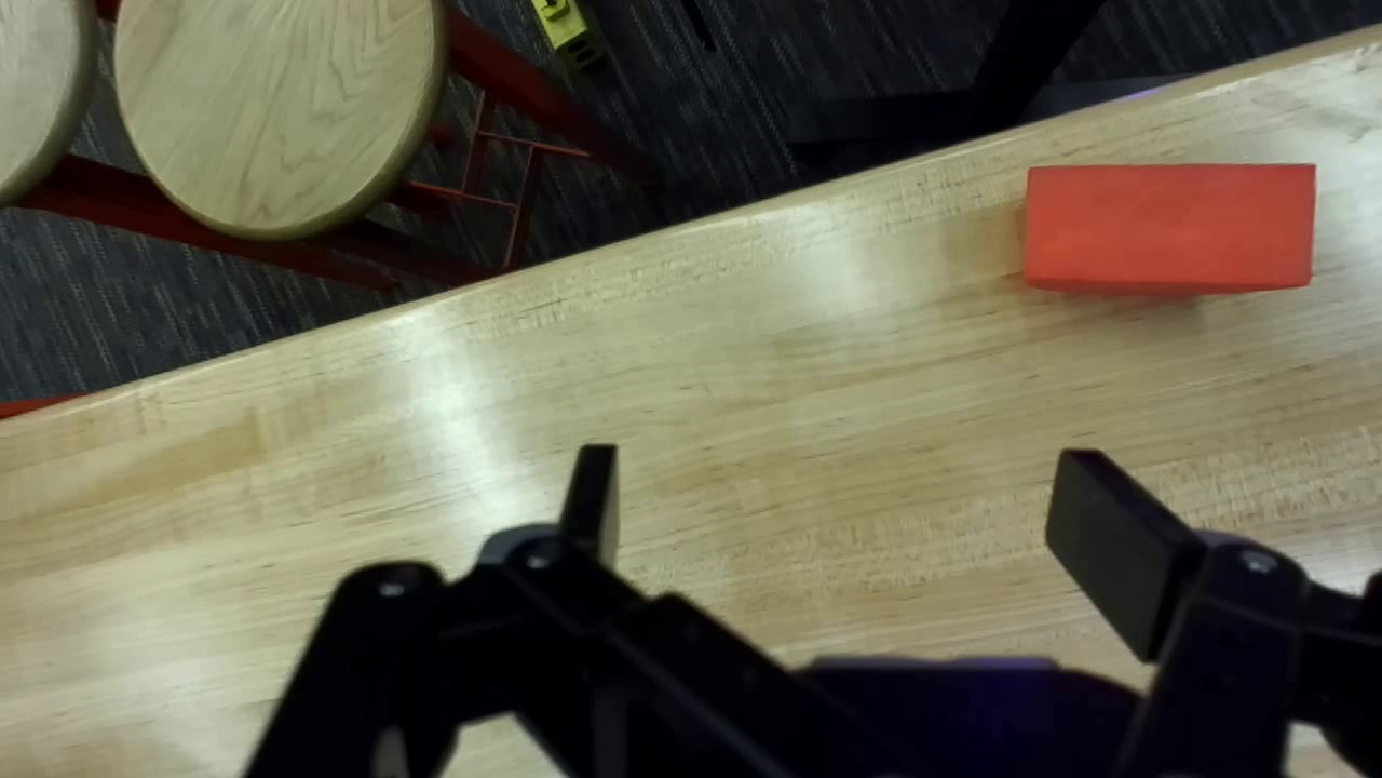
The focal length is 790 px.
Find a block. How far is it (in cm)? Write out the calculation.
Location: (1139, 228)
Endpoints: (1169, 165), (1169, 294)
Apparent size = 294 − 165 = 129 px
True size ≈ 4.0 cm
Distance from the camera = focal length × true size / apparent size = 790 × 4.0 / 129 = 24.5 cm
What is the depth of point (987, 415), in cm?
30.1
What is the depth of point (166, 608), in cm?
37.7
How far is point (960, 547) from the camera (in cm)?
30.4
